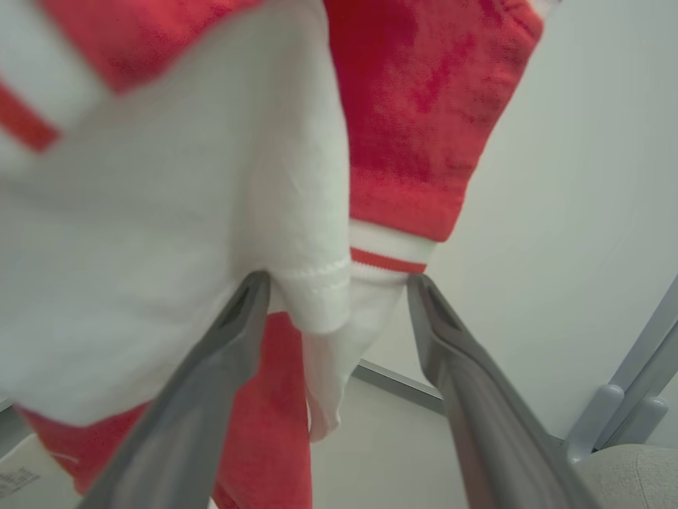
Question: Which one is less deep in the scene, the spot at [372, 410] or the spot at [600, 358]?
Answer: the spot at [600, 358]

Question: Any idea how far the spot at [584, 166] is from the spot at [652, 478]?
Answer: 400 mm

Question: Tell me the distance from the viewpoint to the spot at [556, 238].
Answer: 566 mm

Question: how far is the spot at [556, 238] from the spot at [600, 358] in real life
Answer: 228 mm

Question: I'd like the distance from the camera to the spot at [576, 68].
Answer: 484 mm

